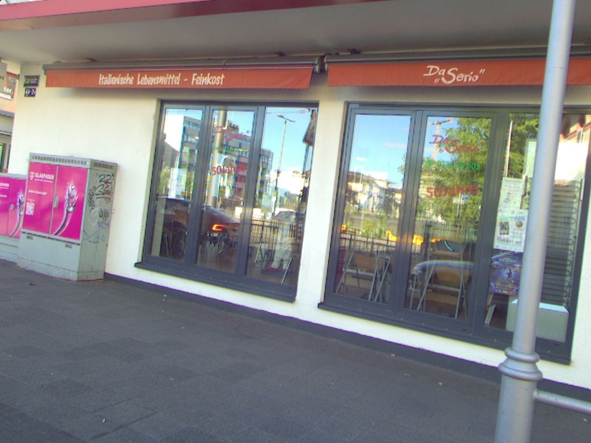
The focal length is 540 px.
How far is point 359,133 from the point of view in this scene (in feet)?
22.0

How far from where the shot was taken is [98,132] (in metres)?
8.45

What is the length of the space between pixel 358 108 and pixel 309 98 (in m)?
0.65

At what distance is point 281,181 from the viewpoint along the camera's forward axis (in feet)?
60.3

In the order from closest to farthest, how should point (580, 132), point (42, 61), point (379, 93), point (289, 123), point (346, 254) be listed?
point (379, 93), point (346, 254), point (42, 61), point (580, 132), point (289, 123)

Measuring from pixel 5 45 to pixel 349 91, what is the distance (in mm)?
5615

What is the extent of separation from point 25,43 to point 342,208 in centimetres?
540

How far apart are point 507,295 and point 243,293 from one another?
3.18m

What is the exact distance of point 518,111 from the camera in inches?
217

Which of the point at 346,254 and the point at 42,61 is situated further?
the point at 42,61

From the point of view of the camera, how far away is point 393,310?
6.10 meters

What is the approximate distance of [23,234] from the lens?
331 inches

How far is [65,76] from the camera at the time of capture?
27.2 ft

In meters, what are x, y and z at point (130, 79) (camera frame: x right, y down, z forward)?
(-2.33, -1.92, 7.63)

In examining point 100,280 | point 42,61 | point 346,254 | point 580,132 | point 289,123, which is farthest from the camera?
point 289,123

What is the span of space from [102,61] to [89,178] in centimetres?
193

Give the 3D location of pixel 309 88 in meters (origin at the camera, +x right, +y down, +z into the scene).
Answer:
(0.16, -1.49, 6.28)

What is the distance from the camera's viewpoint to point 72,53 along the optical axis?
8.19 m

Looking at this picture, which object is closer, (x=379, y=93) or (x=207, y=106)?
(x=379, y=93)

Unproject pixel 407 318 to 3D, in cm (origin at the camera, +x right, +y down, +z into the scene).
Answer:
(123, 102, 598)

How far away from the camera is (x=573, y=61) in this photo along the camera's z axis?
78.8 inches

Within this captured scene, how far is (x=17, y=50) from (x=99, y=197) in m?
2.74

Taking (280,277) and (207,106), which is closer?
(207,106)
